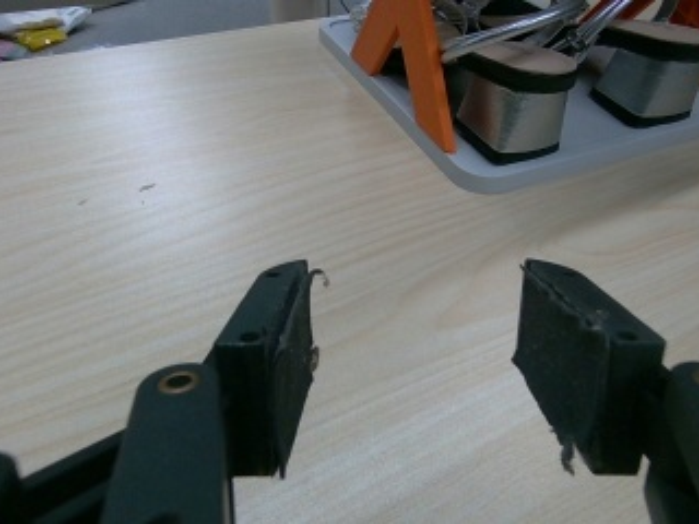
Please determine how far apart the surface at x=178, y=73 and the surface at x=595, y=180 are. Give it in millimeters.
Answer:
Looks like 309 mm.
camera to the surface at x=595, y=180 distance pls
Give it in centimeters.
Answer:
Estimated at 28.1 cm.
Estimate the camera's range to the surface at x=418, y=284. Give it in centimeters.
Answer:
Around 22.3 cm.
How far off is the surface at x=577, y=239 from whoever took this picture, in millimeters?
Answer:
Its depth is about 246 mm.
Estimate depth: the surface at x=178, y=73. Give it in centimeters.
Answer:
36.8 cm from the camera.
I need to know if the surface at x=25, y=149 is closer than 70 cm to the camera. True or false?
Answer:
True.
